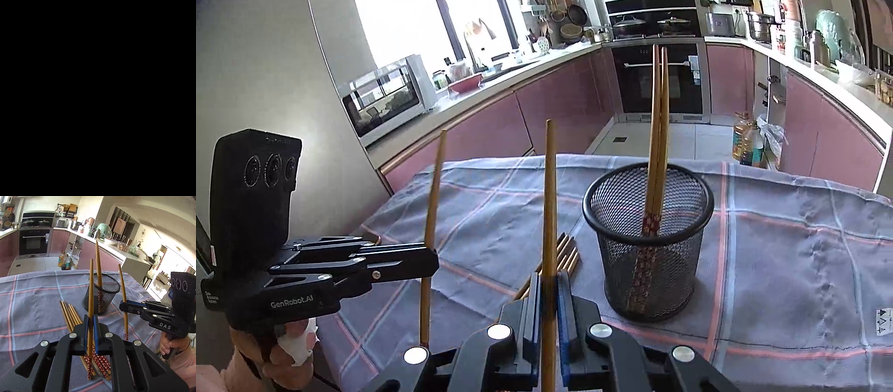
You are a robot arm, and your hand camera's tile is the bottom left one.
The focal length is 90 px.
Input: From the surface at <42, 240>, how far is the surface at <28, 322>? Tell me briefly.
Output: That's roughly 2.24 metres.
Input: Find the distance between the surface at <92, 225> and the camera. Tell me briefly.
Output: Roughly 1.44 metres from the viewpoint.
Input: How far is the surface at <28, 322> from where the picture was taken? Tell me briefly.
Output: The surface at <28, 322> sits about 0.17 metres away.
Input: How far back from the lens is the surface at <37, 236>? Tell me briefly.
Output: Its depth is about 1.47 metres.
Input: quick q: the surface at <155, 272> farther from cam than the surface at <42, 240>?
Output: Yep
